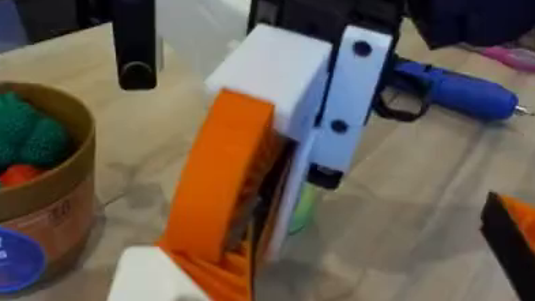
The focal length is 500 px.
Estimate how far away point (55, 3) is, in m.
3.11
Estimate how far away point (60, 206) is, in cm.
31.3
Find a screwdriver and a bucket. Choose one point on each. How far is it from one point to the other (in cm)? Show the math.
Screwdriver: at (470, 96), depth ≈ 62.2 cm
Bucket: at (2, 239), depth ≈ 29.6 cm
Gap in the image plane ≈ 44.8 cm
Depth gap = 62.2 - 29.6 = 32.6 cm
Distance = sqrt(gap in the image plane^2 + depth gap^2) = sqrt(44.8^2 + 32.6^2) = 55.4 cm
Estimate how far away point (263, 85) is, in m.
0.17
